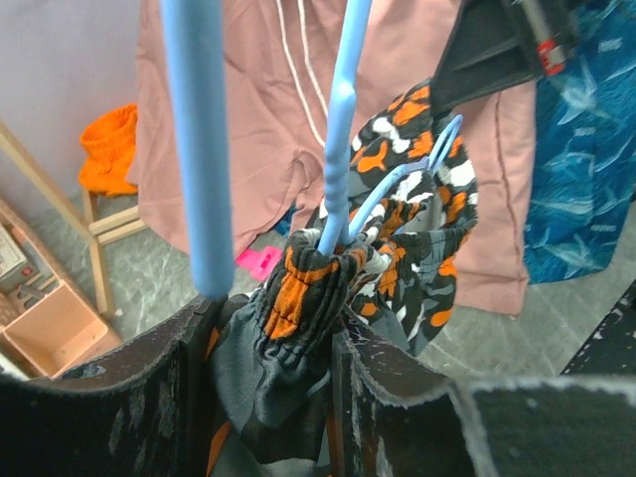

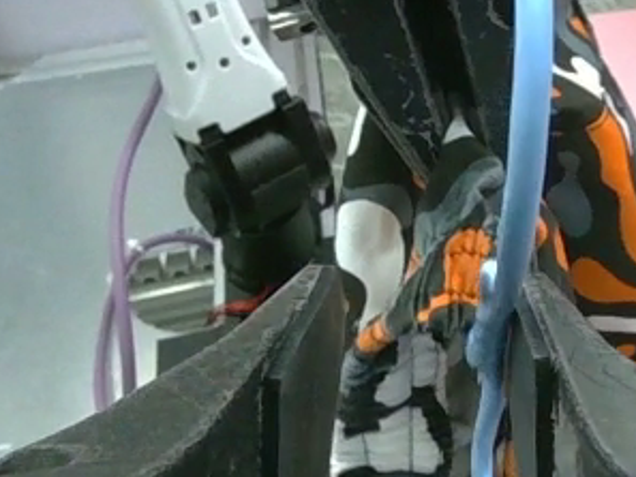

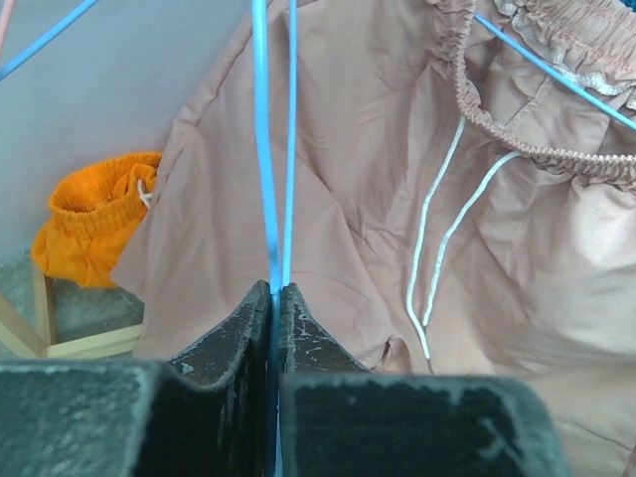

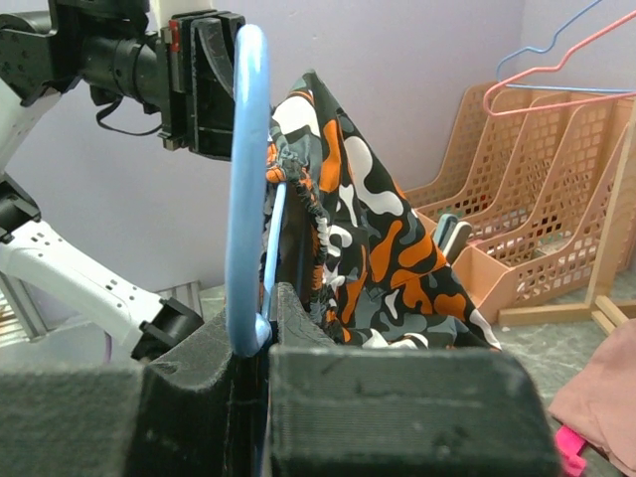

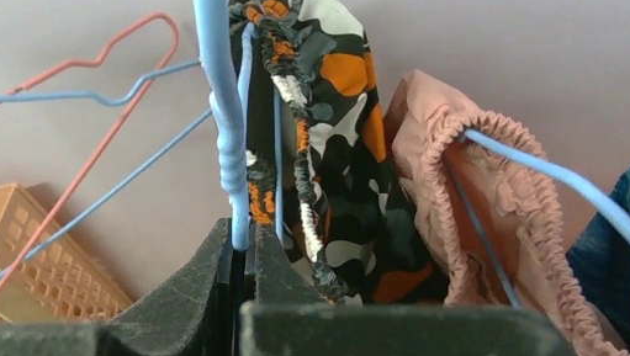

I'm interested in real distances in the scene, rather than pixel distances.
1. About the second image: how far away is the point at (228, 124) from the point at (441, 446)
38.4 cm
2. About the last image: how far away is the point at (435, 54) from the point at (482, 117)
23.4 cm
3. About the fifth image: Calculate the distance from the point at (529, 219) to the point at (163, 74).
33.1 cm
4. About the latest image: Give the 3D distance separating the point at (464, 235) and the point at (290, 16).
12.6 cm
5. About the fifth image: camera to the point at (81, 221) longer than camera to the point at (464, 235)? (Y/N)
Y
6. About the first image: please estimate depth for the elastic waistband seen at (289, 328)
10.3 cm
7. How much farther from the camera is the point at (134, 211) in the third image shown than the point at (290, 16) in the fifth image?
20.8 cm
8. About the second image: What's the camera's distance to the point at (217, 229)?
57.6 cm
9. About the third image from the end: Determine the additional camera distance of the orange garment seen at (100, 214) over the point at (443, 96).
11.2 cm
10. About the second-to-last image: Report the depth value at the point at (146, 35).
33.0 cm
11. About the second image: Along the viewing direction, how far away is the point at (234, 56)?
53.3 cm
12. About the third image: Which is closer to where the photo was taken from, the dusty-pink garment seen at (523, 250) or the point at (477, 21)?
The point at (477, 21)
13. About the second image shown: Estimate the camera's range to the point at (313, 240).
63.3 cm
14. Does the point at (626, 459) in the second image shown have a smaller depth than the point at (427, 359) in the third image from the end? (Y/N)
Y
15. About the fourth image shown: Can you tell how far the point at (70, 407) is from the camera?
3.0 cm
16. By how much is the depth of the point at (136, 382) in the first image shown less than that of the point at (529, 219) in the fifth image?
14.4 cm
